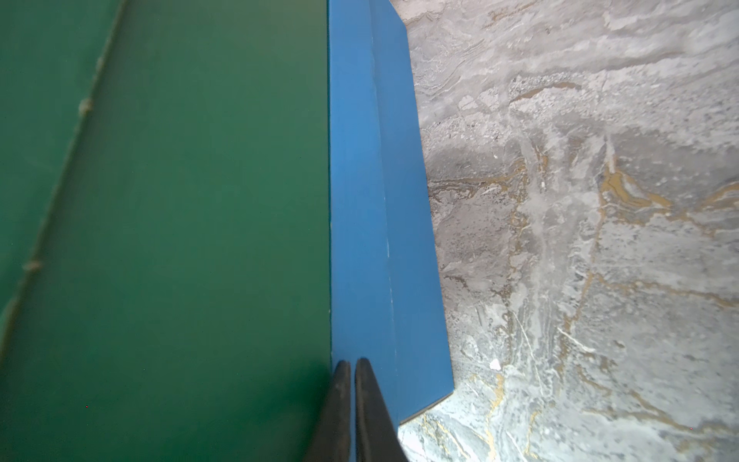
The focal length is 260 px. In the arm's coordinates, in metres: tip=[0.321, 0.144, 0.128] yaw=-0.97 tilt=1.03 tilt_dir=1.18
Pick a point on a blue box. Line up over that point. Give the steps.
Blue box: at (372, 200)
Spot straight below the gripper: (357, 375)
Error right in the picture ≈ -0.010 m, ignoring height (the point only appears right of the landing spot because of the viewpoint)
Error up in the picture ≈ 0.077 m
Picture right, in the arm's axes = (cos(yaw), sin(yaw)) = (cos(-0.97), sin(-0.97)) = (0.565, -0.825)
Picture up, in the arm's axes = (-sin(yaw), cos(yaw)) = (0.825, 0.565)
Move = error right × picture right + error up × picture up = -0.010 × (0.565, -0.825) + 0.077 × (0.825, 0.565) = (0.058, 0.052) m
New position = tip + move = (0.321, 0.144) + (0.058, 0.052) = (0.379, 0.196) m
Distance to move = √(0.058² + 0.052²) = 0.078 m
Lined up already (within 0.02 m)? 0.078 ≥ 0.02, so no
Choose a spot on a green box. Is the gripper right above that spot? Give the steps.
Green box: at (199, 200)
Spot straight below the gripper: (357, 375)
Error right in the picture ≈ -0.003 m
Error up in the picture ≈ 0.046 m
Picture right, in the arm's axes = (cos(yaw), sin(yaw)) = (cos(-0.97), sin(-0.97)) = (0.565, -0.825)
Picture up, in the arm's axes = (-sin(yaw), cos(yaw)) = (0.825, 0.565)
Move = error right × picture right + error up × picture up = -0.003 × (0.565, -0.825) + 0.046 × (0.825, 0.565) = (0.036, 0.028) m
New position = tip + move = (0.321, 0.144) + (0.036, 0.028) = (0.357, 0.172) m
Distance to move = √(0.036² + 0.028²) = 0.046 m
Lined up (within 0.02 m)? 0.046 ≥ 0.02, so no
